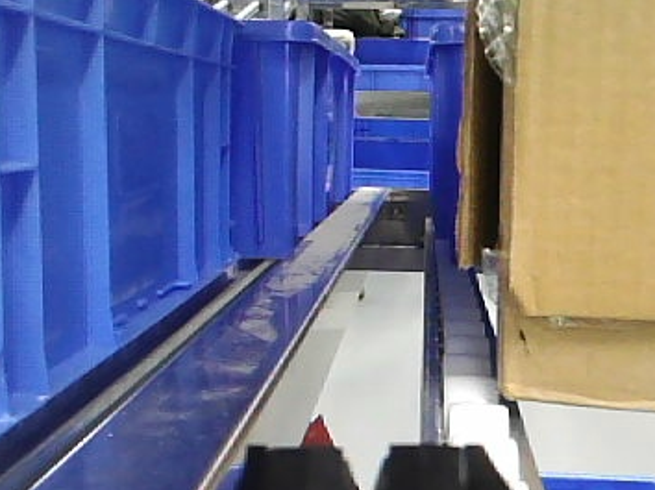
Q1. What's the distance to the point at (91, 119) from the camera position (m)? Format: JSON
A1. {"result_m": 0.350}

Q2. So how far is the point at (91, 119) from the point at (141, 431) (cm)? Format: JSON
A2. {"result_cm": 12.2}

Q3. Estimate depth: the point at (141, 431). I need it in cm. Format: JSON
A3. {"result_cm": 30.1}

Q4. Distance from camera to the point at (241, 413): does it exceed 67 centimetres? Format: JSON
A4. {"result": false}

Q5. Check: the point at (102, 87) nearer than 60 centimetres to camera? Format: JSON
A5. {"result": true}

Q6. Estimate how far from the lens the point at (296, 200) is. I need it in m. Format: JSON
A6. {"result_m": 0.693}

